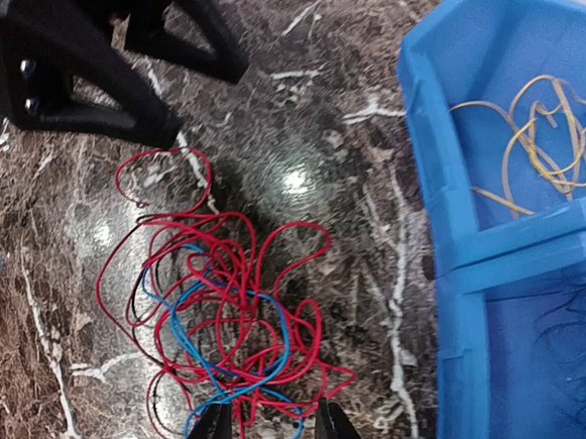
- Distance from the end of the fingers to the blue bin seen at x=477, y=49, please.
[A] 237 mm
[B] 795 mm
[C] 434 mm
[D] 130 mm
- A
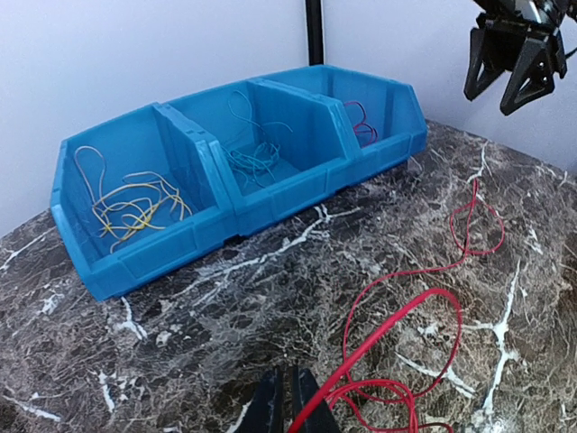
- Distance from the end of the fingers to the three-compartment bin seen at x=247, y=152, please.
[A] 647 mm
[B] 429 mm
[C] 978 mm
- B
